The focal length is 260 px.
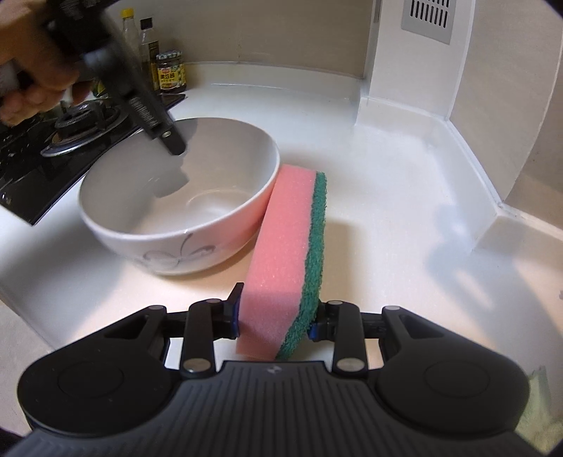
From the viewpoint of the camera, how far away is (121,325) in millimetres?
70

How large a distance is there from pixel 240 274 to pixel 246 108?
0.350 meters

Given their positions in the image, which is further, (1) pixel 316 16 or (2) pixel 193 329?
(1) pixel 316 16

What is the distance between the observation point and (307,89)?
1.673 ft

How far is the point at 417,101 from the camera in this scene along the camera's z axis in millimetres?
346

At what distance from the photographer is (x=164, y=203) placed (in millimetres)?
241

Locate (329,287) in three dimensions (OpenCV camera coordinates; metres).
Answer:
(0.042, 0.047, 0.195)

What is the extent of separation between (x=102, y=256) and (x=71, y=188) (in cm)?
15.7

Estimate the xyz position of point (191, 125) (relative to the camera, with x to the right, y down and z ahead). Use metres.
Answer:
(-0.078, -0.095, 0.225)

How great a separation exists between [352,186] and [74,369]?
0.954 feet

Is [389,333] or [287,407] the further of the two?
[389,333]

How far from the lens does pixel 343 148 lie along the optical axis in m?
0.348

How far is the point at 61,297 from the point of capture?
6.67 inches

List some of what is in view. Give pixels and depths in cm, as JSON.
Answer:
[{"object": "stove", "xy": [70, 123], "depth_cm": 34.1}, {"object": "pink-and-green sponge", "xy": [291, 253], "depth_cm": 11.3}]

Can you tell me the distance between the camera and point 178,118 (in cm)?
41.4

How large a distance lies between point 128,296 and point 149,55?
550mm

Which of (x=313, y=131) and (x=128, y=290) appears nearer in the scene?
(x=128, y=290)

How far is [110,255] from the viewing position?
207 millimetres
